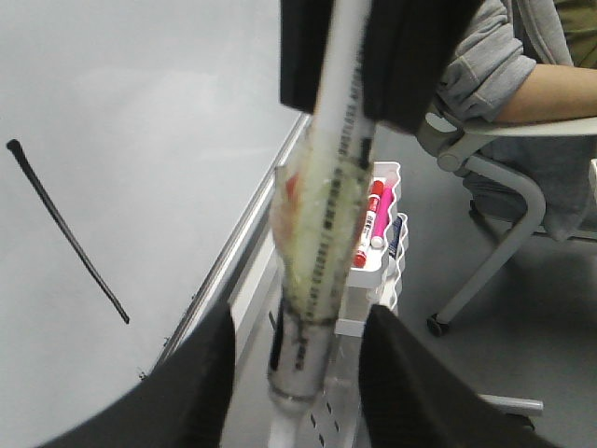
the spot at pixel (x=215, y=376) distance from viewpoint - 8.9 cm
the chair @ (x=524, y=191) distance from viewpoint - 87.1 cm
the spot at pixel (x=345, y=147) distance from viewpoint - 9.9 cm
the spot at pixel (x=121, y=424) distance from viewpoint - 6.5 cm
